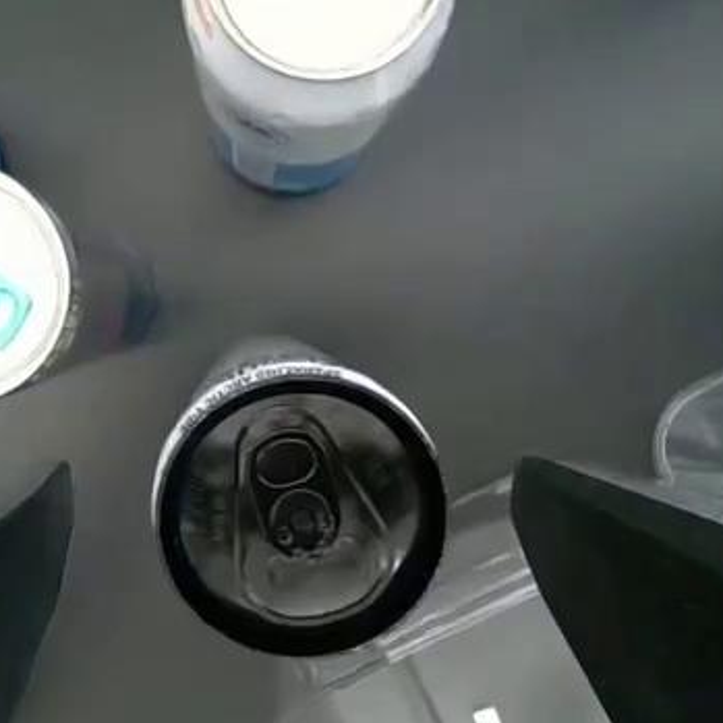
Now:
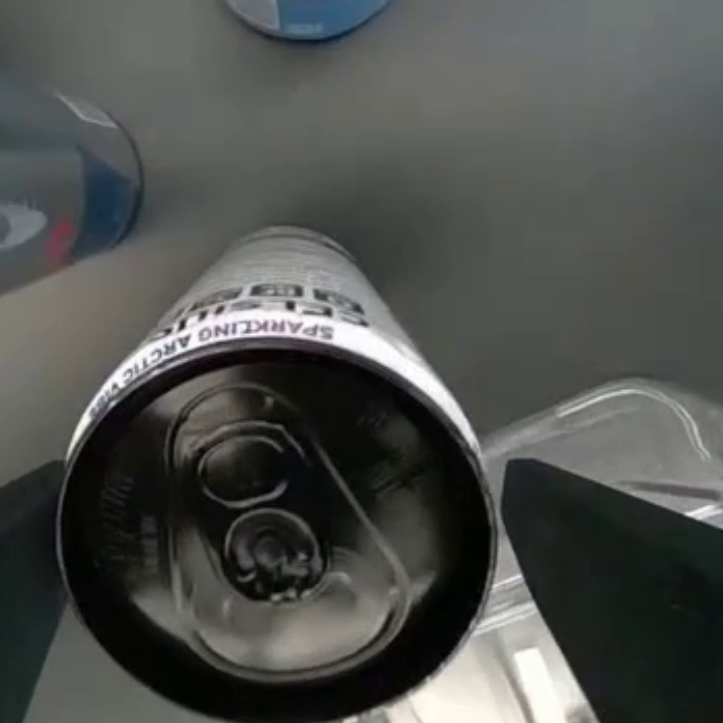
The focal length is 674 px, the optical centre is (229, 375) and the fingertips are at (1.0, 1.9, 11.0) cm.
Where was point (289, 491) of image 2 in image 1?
[316, 476]
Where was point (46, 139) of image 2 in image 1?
[113, 259]
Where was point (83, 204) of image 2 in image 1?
[126, 310]
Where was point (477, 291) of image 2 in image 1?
[421, 386]
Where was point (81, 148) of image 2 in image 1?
[127, 270]
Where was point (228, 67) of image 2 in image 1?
[229, 214]
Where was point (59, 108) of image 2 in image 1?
[110, 240]
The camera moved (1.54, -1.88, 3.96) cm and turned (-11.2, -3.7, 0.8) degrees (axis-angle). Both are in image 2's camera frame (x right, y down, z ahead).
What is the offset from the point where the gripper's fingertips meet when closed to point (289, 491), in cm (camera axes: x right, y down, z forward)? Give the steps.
Match in image 1: (316, 476)
Lens distortion: small
Corrected for the turn = (316, 476) rotated by (11.2, 3.7, -0.8) degrees = (360, 342)
Disparity in y = 342 − 491 = -149 px
Pixels from centre = 342 − 375 = -33 px
Depth = (focal length × move down − pixels from centre × move ahead) ÷ disparity = (674 × (-1.88) − (-33) × 3.96) ÷ (-149) = (-1267.12 − (-130.68)) ÷ (-149) = -1136.44 ÷ (-149) = 7.6 cm
Right of the camera = (x − centre x) × depth ÷ focal length = (289 − 229) × 7.6 ÷ 674 = 0.7 cm
Down from the camera = (y − centre y) × depth ÷ focal length = (491 − 375) × 7.6 ÷ 674 = 1.3 cm
From the fingertips = (right, down, depth) − fingertips = (0.7, 1.3, 7.6) − (1.0, 1.9, 11.0) = (-0.3, -0.6, -3.4) cm
Is that point where the fingertips would close? maybe
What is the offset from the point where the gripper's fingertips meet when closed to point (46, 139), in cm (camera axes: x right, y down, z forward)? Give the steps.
Match in image 1: (113, 259)
Lens distortion: small
Corrected for the turn = (113, 259) rotated by (11.2, 3.7, -0.8) degrees = (150, 120)
Disparity in x = 150 − 46 = 104 px
Pixels from centre = 150 − 229 = -79 px
Depth = (focal length × move right − pixels from centre × move ahead) ÷ disparity = (674 × 1.54 − (-79) × 3.96) ÷ 104 = (1037.96 − (-312.84)) ÷ 104 = 1350.8 ÷ 104 = 13.0 cm
Right of the camera = (x − centre x) × depth ÷ focal length = (46 − 229) × 13.0 ÷ 674 = -3.5 cm
Down from the camera = (y − centre y) × depth ÷ focal length = (139 − 375) × 13.0 ÷ 674 = -4.6 cm
From the fingertips = (right, down, depth) − fingertips = (-3.5, -4.6, 13.0) − (1.0, 1.9, 11.0) = (-4.5, -6.5, 2.0) cm
Is that point where the fingertips would close? no
